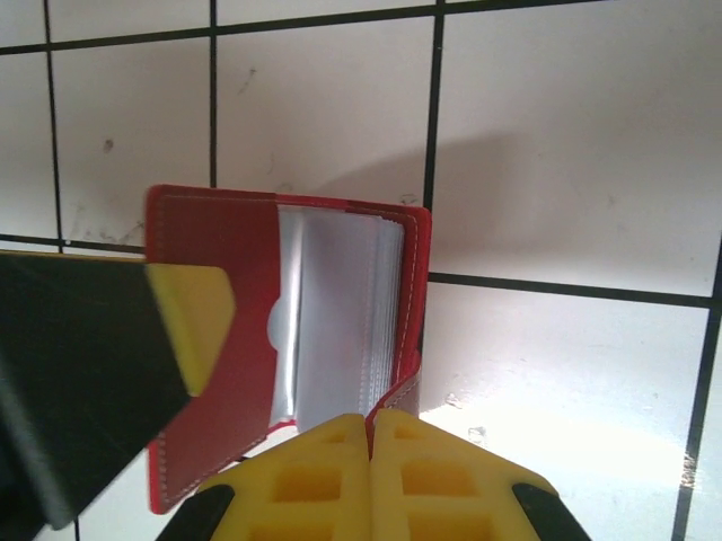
What's the z-distance of the surface at 218,485 from the camera in mm? Format: JSON
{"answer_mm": 64}
Of the two, the surface at 593,53 and the surface at 121,284, which is closest to the camera? Format: JSON
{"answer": "surface at 121,284"}
Quick sanity check: the surface at 583,269 more than 110 millimeters out from the camera? Format: JSON
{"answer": true}
Does the surface at 282,366 fall at a range of less than 74 millimeters from the camera? Format: JSON
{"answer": false}
What distance separates the surface at 152,211 from the camera in mm? Format: JSON
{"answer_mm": 121}
What is the depth value of the surface at 669,20 in mm? Format: JSON
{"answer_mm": 141}
